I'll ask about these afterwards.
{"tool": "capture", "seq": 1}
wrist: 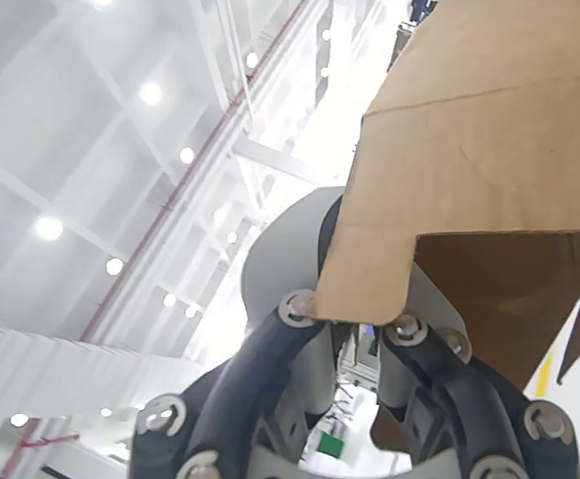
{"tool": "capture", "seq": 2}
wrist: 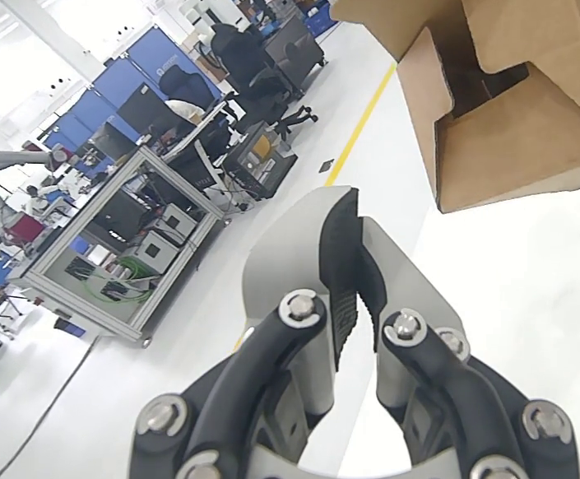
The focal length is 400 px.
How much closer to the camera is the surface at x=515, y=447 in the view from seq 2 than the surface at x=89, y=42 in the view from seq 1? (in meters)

5.52 meters

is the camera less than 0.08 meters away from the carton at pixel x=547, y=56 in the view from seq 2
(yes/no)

No

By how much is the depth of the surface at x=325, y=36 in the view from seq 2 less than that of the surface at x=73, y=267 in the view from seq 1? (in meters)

1.53 meters

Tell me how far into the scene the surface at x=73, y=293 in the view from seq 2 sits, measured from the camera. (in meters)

2.82 meters

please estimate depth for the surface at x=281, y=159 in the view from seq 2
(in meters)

3.27 meters

